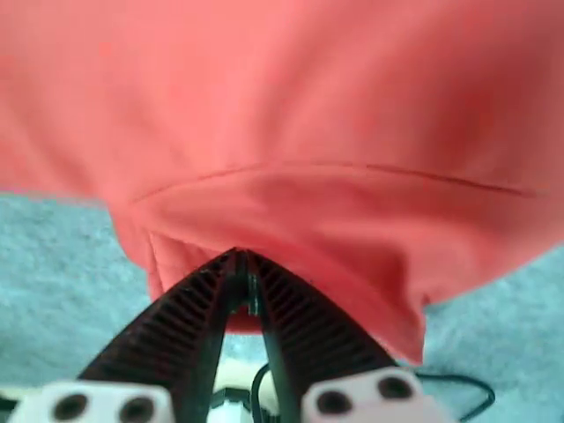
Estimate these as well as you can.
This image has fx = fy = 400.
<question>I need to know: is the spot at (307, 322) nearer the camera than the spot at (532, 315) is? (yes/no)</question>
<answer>yes</answer>
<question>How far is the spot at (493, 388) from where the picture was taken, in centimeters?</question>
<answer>Measured from the camera, the spot at (493, 388) is 21.6 cm away.</answer>
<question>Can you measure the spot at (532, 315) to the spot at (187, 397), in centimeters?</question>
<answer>The straight-line distance between the spot at (532, 315) and the spot at (187, 397) is 15.6 cm.</answer>
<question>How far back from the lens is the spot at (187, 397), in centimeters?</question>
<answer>The image puts the spot at (187, 397) at a depth of 8.0 cm.</answer>
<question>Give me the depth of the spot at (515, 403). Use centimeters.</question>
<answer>In camera coordinates, the spot at (515, 403) has a depth of 23.0 cm.</answer>
